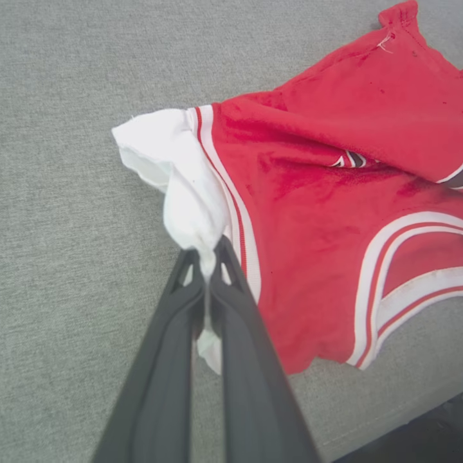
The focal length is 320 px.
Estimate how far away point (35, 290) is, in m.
0.164
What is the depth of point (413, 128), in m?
0.220
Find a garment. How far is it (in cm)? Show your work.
Position in the image: (408, 175)
Endpoints: (319, 61), (438, 300)
Apparent size = √((438 - 319)² + (300 - 61)²) = 267 px
Physical size ≈ 20.6 cm
Distance = focal length · physical size / apparent size = 320 · 20.6 / 267 = 24.7 cm
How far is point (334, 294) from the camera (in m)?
0.190
